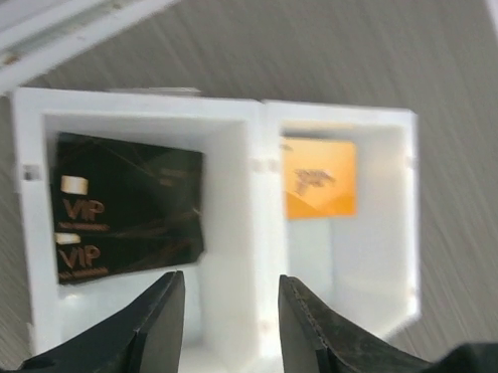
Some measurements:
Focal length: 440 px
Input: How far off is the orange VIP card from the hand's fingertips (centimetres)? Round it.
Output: About 18 centimeters from the orange VIP card.
